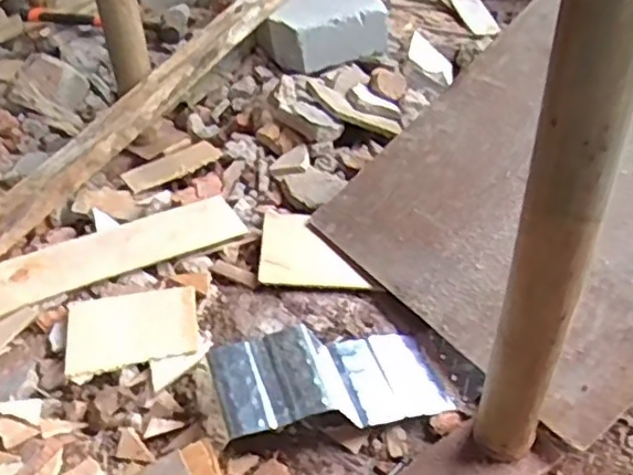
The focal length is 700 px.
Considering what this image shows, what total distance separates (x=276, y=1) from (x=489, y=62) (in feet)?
1.621

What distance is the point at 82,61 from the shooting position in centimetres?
158.7

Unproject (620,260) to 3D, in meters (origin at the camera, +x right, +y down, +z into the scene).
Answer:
(0.383, 0.029, 0.890)

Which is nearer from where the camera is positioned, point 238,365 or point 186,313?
point 238,365

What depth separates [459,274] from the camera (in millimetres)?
961

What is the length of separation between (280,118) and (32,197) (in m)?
0.435

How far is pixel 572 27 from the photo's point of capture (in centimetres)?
45.5

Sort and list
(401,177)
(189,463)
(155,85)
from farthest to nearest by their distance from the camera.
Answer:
(155,85), (401,177), (189,463)

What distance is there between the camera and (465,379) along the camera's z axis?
0.889 metres

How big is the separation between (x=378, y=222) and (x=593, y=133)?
0.553 metres

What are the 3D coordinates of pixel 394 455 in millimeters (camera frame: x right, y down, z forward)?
(94, 260, 831)

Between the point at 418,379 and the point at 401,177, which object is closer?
the point at 418,379

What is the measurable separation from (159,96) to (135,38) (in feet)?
0.354

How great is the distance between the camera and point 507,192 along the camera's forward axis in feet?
3.261

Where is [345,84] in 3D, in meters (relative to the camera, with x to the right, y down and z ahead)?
(0.056, -0.299, 1.391)

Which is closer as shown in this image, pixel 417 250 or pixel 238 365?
pixel 238 365

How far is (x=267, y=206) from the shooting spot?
114.6 centimetres

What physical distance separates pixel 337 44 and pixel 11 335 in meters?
0.830

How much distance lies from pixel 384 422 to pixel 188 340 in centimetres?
27.7

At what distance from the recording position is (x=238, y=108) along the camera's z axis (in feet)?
4.589

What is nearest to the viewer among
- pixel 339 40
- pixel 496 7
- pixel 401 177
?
pixel 401 177

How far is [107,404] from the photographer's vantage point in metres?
0.852

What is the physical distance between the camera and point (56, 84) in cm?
146.6
